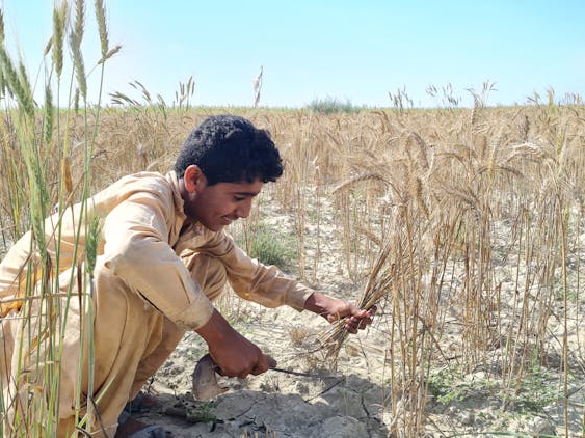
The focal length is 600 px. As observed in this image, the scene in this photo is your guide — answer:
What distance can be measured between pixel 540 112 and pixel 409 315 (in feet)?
11.8

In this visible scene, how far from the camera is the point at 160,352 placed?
2.12 m

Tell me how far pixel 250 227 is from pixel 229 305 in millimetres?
877

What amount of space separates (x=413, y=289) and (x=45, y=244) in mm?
1148

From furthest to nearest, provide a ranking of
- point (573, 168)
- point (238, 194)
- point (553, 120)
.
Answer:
point (553, 120)
point (573, 168)
point (238, 194)

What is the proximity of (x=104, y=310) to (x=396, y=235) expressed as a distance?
0.86 meters

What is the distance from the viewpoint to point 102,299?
5.70 ft

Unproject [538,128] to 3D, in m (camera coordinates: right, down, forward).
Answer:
(1.79, -0.66, 4.34)

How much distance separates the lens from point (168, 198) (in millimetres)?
1919

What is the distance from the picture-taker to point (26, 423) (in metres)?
1.18

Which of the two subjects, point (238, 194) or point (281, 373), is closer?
point (238, 194)

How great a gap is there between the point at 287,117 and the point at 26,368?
7.79 m

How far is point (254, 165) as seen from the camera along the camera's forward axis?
1.94m

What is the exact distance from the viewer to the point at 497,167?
1991 millimetres

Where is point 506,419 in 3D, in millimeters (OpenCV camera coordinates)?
(750, 704, 2091)

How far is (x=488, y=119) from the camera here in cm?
397

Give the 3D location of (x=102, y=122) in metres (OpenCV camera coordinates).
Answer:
(-1.58, -0.80, 5.06)

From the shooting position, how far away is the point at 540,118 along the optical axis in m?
4.46

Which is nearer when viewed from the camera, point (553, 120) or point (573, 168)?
point (573, 168)

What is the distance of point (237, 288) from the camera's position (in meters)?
2.45

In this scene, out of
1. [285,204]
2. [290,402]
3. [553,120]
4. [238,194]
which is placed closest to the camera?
[238,194]

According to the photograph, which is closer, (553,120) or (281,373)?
(281,373)

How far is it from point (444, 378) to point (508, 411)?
0.28m
